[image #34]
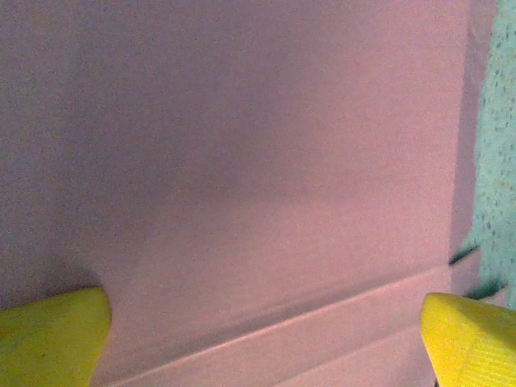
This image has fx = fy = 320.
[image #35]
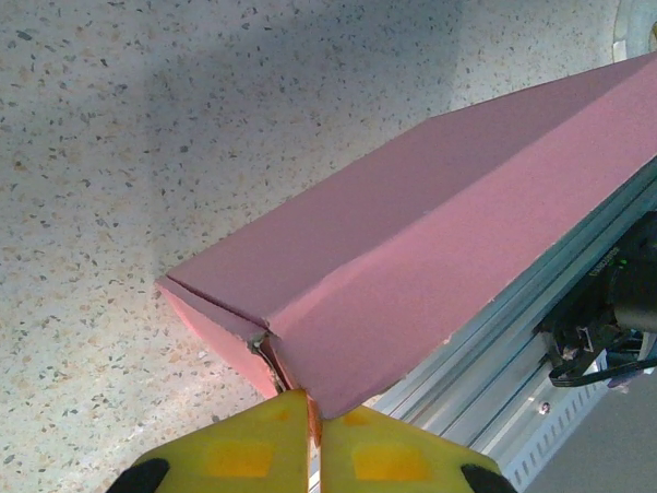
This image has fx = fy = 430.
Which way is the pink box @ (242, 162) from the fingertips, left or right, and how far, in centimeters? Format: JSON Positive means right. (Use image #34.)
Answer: {"right_cm": -0.7}
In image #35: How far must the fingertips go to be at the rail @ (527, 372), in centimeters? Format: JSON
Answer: {"estimate_cm": 31.9}
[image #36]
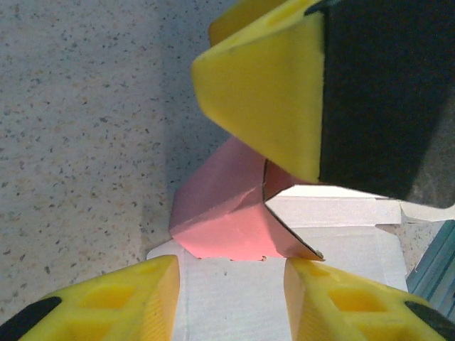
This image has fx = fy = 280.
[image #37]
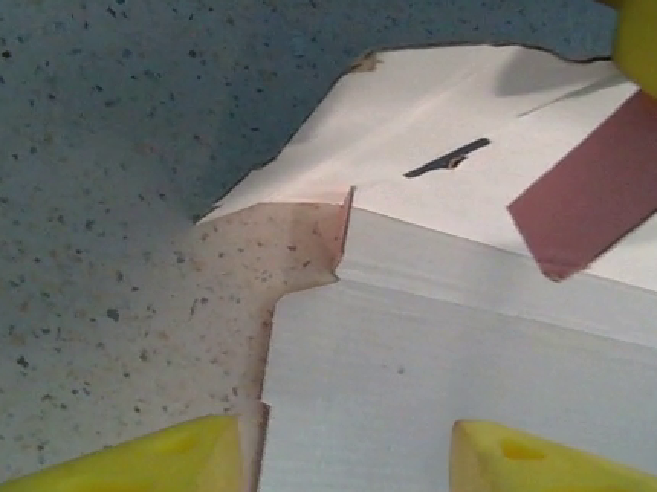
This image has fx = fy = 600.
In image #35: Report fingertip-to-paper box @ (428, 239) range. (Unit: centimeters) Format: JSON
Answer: {"estimate_cm": 5.3}
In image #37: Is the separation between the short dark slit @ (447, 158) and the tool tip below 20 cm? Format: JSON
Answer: {"estimate": true}
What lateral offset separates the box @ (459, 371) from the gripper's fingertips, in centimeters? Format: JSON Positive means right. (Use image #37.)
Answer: {"right_cm": 4.5}
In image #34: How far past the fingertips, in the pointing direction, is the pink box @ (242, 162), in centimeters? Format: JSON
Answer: {"estimate_cm": 3.1}
